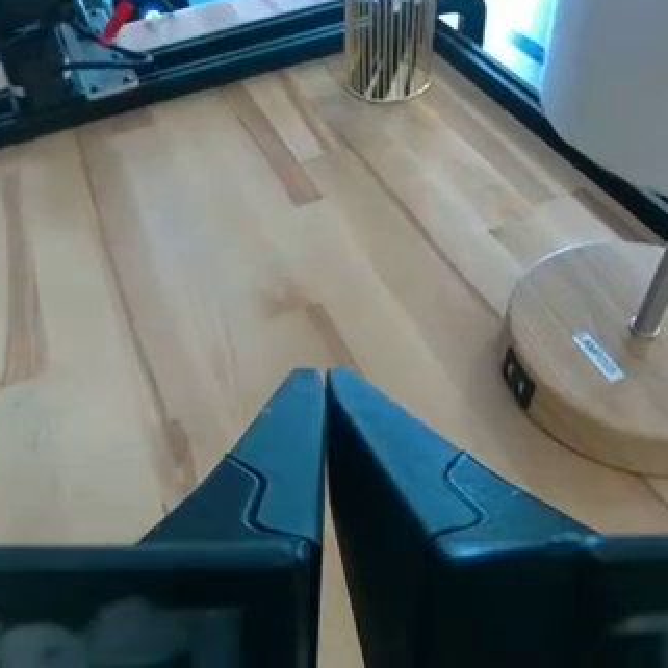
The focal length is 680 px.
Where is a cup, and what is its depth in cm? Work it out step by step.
Pixel: (392, 34)
Edges: (344, 27), (433, 27)
Size in the image = 433 - 344 = 89 px
Real size: about 7.5 cm
Distance = focal length * real size / size in the image = 680 * 7.5 / 89 = 57.3 cm
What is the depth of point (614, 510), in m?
0.33
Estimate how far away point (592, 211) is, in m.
0.48
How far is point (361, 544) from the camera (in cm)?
8.3
